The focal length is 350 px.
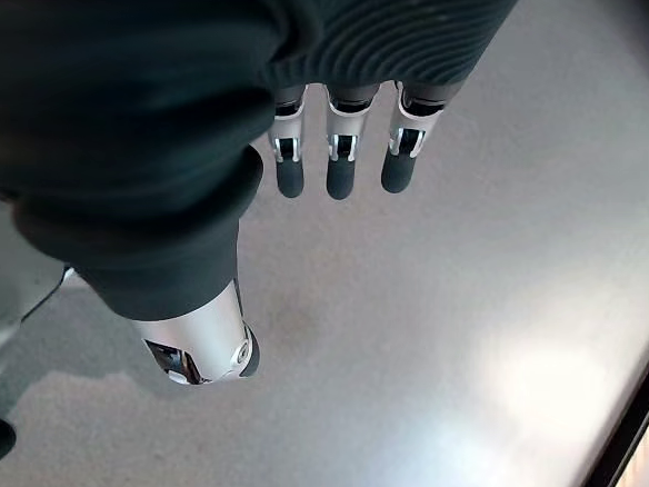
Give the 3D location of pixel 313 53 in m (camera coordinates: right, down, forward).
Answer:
(-0.003, -0.043, 0.083)

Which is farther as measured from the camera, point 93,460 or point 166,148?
point 93,460

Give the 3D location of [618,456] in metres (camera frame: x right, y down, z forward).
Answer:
(0.647, 0.470, 0.782)

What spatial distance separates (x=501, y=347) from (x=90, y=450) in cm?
70.7

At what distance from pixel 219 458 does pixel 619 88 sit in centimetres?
100.1

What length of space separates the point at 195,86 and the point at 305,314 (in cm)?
51.1

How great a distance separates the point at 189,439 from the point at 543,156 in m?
0.780

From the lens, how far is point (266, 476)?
54.3 cm

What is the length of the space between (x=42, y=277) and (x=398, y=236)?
0.481 meters

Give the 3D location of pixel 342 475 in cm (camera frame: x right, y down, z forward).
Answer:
(3.1, 39.9, 58.6)

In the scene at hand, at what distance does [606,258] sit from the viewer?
753 millimetres

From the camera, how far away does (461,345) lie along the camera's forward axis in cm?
65.1

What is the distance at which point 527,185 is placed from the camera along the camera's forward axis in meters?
0.679

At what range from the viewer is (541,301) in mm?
705

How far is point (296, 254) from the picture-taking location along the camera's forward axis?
541mm

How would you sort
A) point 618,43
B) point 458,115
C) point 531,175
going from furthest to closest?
point 618,43 → point 531,175 → point 458,115

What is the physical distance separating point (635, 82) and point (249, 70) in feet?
3.215

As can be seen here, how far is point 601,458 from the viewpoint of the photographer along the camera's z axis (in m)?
0.787

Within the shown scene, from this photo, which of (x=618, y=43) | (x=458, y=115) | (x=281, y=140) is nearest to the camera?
(x=281, y=140)

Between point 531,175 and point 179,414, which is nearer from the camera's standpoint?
point 179,414

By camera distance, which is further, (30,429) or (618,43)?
(618,43)

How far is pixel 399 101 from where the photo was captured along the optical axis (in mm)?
141

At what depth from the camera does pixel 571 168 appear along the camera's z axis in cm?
71.2
